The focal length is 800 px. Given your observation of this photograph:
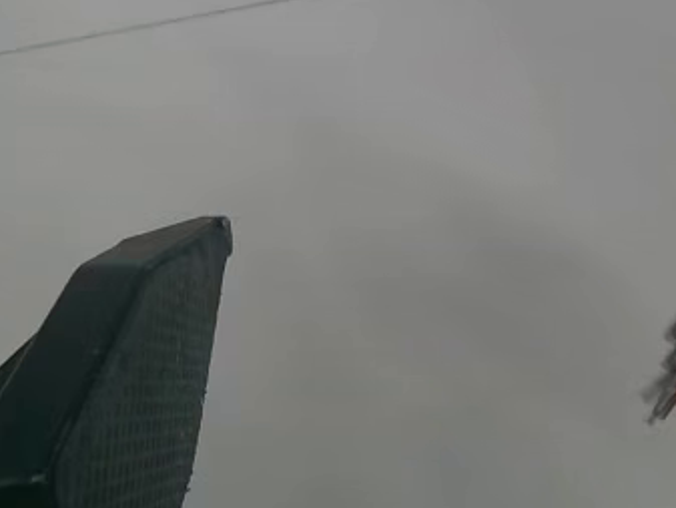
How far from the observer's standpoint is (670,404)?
209 mm

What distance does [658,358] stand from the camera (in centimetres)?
22.1

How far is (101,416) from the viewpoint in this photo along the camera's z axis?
0.067m

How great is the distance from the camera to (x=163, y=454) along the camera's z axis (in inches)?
3.17

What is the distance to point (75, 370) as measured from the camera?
6.7 centimetres

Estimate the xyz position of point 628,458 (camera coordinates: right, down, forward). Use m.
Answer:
(0.073, 0.052, 0.198)

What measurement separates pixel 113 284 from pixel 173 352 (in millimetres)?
11

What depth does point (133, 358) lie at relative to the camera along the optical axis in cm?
7.3

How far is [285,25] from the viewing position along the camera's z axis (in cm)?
29.6

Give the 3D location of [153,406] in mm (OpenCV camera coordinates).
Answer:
(-17, 14, 77)

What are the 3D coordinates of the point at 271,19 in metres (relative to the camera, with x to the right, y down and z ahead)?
(-0.025, -0.089, 0.296)

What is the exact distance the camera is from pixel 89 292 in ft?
0.248

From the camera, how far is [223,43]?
281 mm
